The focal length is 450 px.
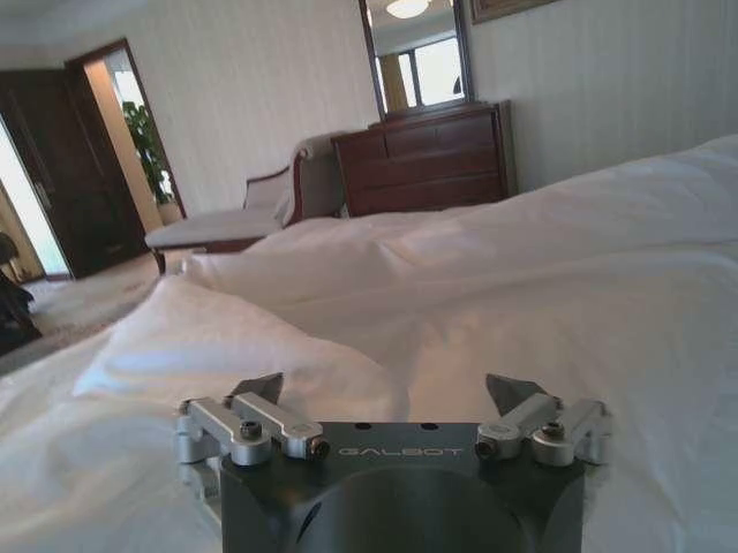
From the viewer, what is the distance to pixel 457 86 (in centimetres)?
307.6

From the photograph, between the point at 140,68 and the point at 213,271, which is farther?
the point at 140,68

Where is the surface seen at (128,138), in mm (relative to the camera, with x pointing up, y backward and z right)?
(1553, -4944, -2597)

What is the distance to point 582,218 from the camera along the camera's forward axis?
1.895 ft

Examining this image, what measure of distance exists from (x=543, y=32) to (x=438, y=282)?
2.914 metres

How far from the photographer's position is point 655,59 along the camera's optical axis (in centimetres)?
259.8

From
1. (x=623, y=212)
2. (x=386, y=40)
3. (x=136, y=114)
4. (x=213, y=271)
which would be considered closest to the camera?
(x=213, y=271)

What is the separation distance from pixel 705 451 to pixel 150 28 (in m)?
4.757

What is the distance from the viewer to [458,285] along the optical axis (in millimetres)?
510

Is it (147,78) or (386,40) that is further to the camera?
(147,78)

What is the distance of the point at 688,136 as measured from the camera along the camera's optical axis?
2.667 meters

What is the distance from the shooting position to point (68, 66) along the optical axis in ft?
14.570

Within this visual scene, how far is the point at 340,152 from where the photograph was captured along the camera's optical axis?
3.142 m

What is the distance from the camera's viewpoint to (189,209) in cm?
456.0

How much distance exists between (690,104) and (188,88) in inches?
149.36

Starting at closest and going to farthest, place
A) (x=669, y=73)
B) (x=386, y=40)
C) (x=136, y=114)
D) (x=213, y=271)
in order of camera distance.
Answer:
1. (x=213, y=271)
2. (x=669, y=73)
3. (x=386, y=40)
4. (x=136, y=114)

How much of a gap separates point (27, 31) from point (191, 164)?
196.0 cm

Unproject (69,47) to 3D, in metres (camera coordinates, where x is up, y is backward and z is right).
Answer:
(2.276, -4.389, -2.887)

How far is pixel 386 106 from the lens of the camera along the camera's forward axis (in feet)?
10.833

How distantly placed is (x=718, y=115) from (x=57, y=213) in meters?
5.284

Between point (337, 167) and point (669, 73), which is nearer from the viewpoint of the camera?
point (669, 73)

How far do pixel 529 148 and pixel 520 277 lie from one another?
2.859 metres

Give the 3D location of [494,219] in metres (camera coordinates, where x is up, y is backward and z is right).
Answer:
(0.077, -0.581, 0.168)
